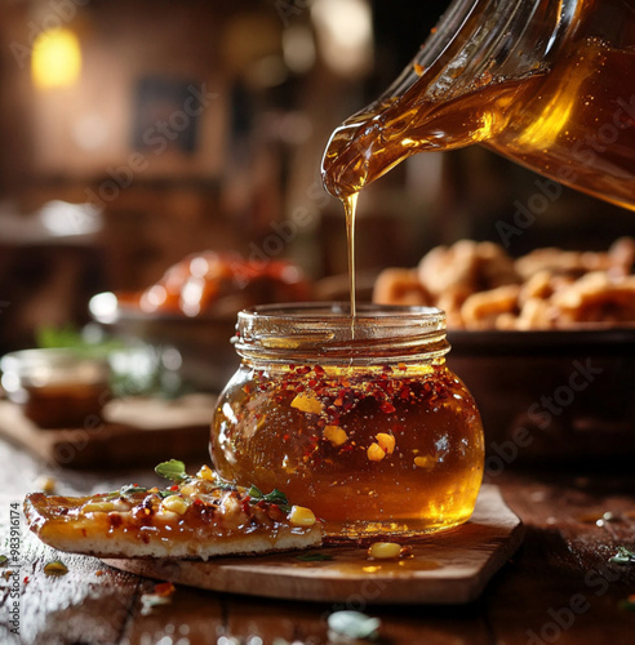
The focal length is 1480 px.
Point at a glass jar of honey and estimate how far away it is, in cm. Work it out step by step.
Position in the image: (352, 417)
Endpoints: (241, 363), (479, 481)
Apparent size = √((479 - 241)² + (481 - 363)²) = 266 px
True size ≈ 9.4 cm
Distance = focal length × true size / apparent size = 1480 × 9.4 / 266 = 52.3 cm
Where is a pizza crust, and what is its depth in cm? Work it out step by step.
Position in the image: (164, 525)
Endpoints: (27, 520), (322, 530)
Apparent size = √((322 - 27)² + (530 - 520)²) = 295 px
True size ≈ 9.7 cm
Distance = focal length × true size / apparent size = 1480 × 9.7 / 295 = 48.7 cm
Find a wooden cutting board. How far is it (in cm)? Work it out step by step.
Position in the image: (368, 578)
Endpoints: (109, 563), (519, 543)
Apparent size = √((519 - 109)² + (563 - 543)²) = 410 px
True size ≈ 13.2 cm
Distance = focal length × true size / apparent size = 1480 × 13.2 / 410 = 47.6 cm
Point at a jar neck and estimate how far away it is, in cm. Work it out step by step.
Position in the image: (341, 334)
Endpoints: (238, 334), (444, 334)
Apparent size = 444 - 238 = 206 px
True size ≈ 7.4 cm
Distance = focal length × true size / apparent size = 1480 × 7.4 / 206 = 53.2 cm
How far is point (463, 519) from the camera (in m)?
0.536
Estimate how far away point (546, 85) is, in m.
0.520
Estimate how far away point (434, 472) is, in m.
0.518
